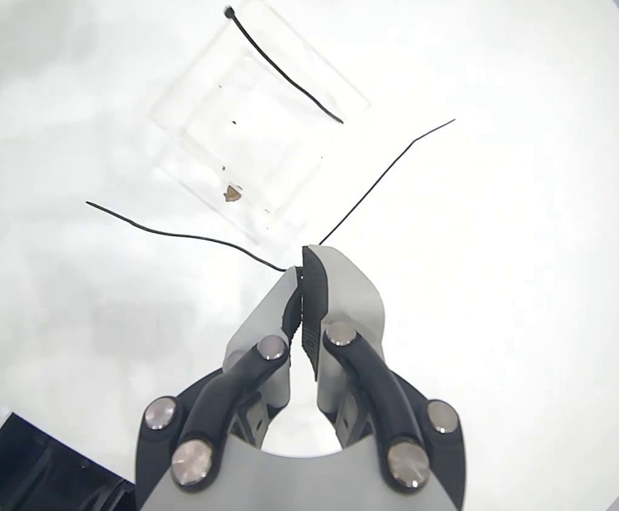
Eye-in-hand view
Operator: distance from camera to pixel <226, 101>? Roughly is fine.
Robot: 20 cm or so.
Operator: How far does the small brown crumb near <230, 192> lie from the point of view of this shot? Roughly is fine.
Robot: Depth: 21 cm.
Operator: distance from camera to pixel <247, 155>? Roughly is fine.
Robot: Somewhere near 21 cm.
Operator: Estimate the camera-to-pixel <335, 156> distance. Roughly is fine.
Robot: About 22 cm from the camera.
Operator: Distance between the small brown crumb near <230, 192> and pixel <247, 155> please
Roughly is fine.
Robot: The distance is about 3 cm.
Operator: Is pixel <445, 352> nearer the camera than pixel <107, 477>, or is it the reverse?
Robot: Pixel <445, 352> is nearer.
